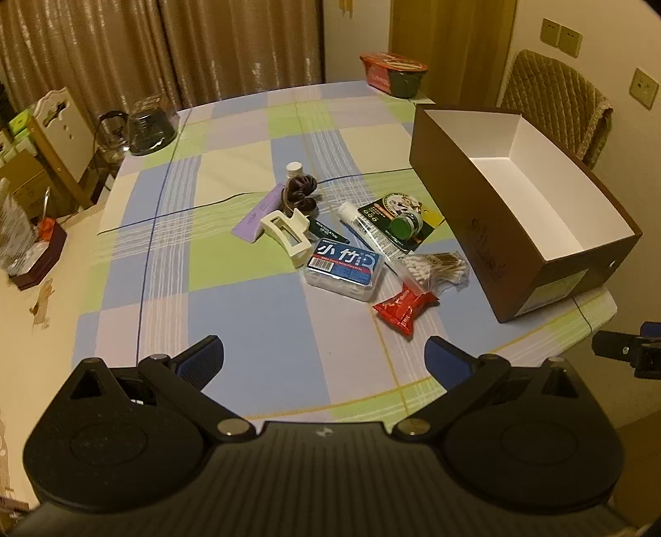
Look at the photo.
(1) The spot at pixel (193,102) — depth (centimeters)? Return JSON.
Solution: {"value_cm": 144.6}
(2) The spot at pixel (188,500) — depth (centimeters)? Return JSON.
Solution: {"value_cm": 3.7}
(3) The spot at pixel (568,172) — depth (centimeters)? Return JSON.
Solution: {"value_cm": 38.5}
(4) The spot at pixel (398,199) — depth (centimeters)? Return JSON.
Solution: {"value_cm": 45.5}
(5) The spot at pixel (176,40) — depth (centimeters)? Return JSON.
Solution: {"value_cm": 113.0}
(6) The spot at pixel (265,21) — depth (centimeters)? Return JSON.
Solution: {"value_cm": 120.9}
